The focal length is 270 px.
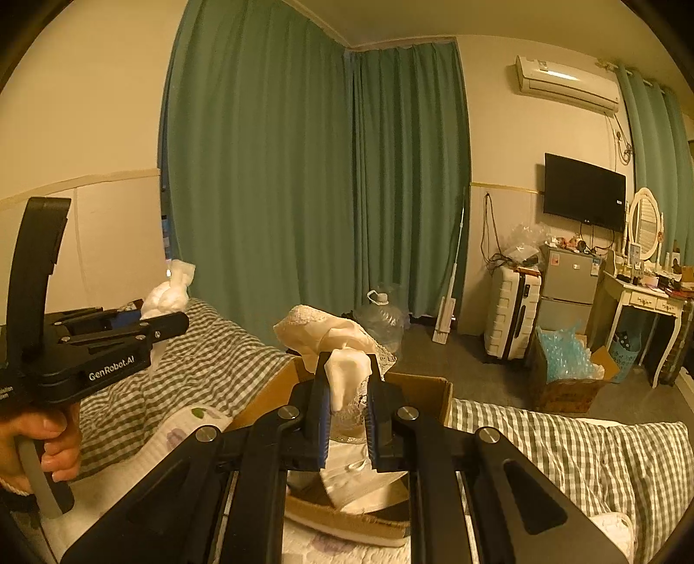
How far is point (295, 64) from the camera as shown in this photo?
3.876 ft

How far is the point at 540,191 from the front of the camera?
140.4 centimetres

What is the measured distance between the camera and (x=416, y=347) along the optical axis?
182.7 cm

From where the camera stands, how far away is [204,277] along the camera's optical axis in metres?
1.043

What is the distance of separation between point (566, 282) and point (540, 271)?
19.2 cm

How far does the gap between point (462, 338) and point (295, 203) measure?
1.525 m

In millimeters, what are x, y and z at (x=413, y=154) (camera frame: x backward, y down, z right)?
(-1823, -1050, 514)

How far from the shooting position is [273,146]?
1.231 meters

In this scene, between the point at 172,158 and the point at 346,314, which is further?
the point at 346,314

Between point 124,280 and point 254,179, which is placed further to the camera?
point 254,179

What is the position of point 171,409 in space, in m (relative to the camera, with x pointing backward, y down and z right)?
(-0.365, 0.211, -0.311)

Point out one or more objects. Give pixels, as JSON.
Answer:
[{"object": "cream lace cloth", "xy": [334, 343]}]

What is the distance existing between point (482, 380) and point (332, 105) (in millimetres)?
2114

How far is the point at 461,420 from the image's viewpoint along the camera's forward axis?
34.6 centimetres

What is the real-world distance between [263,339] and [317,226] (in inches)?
31.14

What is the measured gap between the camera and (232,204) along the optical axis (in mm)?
1094

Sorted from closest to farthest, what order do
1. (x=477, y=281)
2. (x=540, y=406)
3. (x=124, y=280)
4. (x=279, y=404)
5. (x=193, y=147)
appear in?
(x=279, y=404) < (x=124, y=280) < (x=193, y=147) < (x=540, y=406) < (x=477, y=281)

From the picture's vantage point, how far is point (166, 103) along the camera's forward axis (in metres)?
0.625
